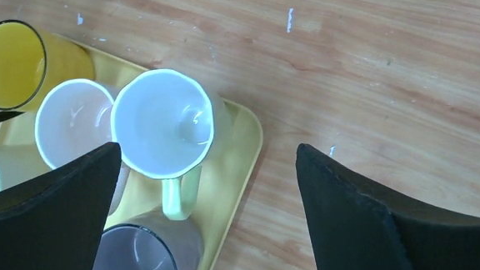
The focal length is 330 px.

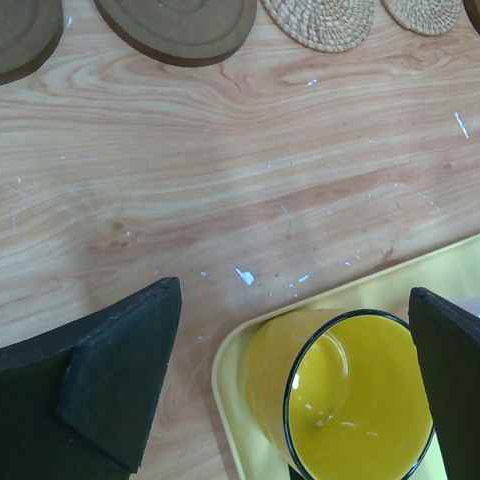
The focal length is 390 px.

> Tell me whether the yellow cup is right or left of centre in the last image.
Right
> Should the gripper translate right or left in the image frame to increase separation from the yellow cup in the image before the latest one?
Right
